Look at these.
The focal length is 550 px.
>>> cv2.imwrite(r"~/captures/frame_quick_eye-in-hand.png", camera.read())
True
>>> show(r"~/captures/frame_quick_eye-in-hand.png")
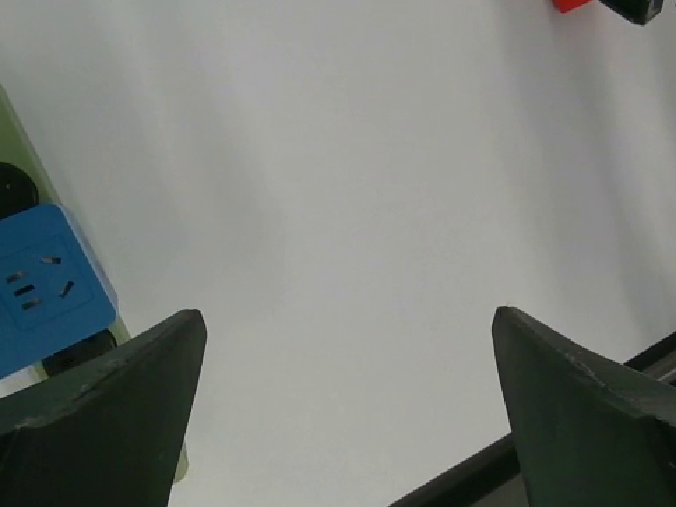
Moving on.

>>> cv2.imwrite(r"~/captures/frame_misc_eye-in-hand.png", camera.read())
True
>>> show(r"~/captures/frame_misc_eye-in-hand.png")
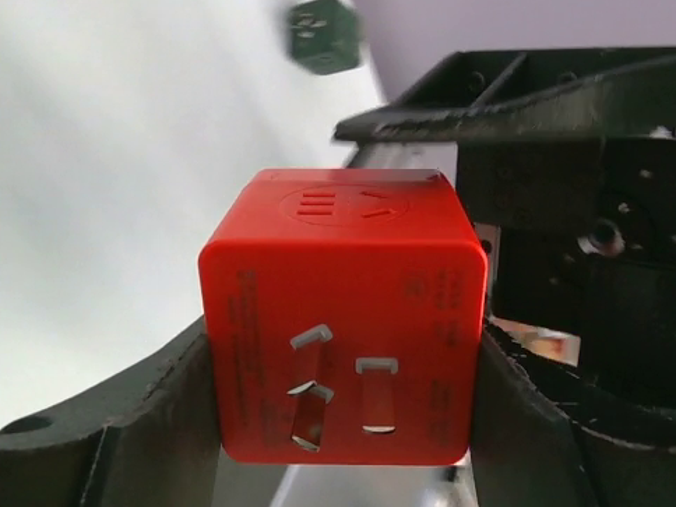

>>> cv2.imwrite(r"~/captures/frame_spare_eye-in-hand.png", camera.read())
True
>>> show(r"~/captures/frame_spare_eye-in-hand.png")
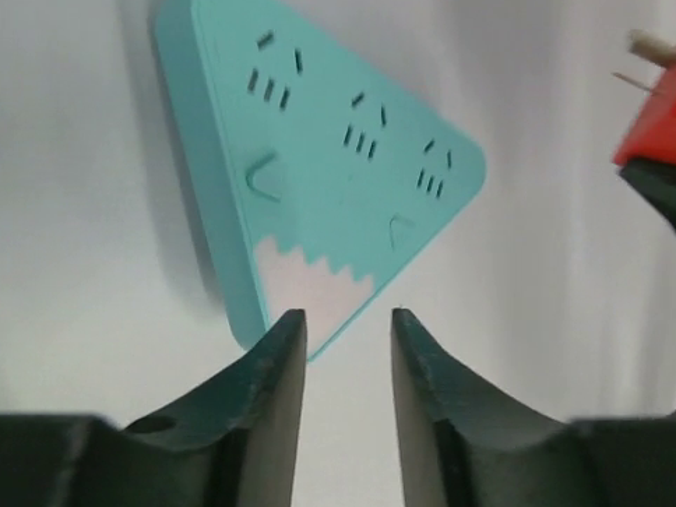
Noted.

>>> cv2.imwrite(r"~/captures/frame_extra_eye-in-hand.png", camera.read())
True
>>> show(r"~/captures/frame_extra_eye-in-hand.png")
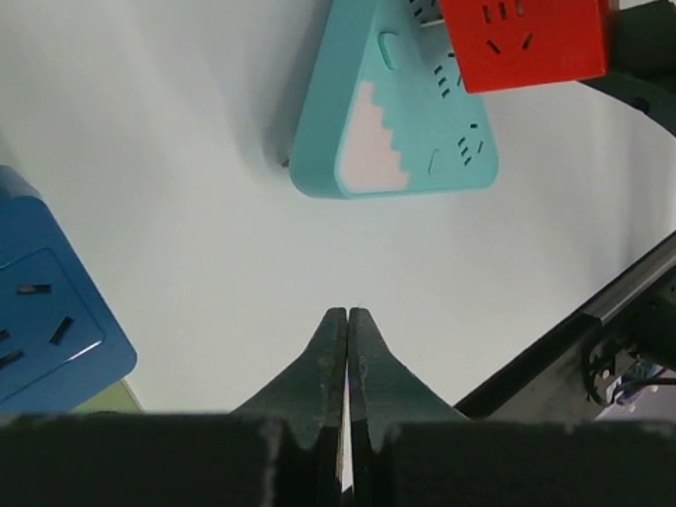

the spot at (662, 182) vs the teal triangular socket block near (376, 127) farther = spot at (662, 182)
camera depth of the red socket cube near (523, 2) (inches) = 7.9
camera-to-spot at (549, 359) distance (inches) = 18.8
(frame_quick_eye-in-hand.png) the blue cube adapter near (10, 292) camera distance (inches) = 8.9
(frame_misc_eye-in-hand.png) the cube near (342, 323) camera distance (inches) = 4.4
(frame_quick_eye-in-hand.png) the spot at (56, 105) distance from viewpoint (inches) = 11.8
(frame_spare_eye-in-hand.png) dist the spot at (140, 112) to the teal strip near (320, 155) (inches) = 2.5
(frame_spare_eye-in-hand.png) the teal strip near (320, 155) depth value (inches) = 7.7
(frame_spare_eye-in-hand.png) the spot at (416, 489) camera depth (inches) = 3.5
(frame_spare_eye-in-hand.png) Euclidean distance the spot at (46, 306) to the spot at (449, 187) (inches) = 6.5
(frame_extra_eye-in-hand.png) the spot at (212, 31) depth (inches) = 9.1
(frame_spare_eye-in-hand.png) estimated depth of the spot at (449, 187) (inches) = 9.5
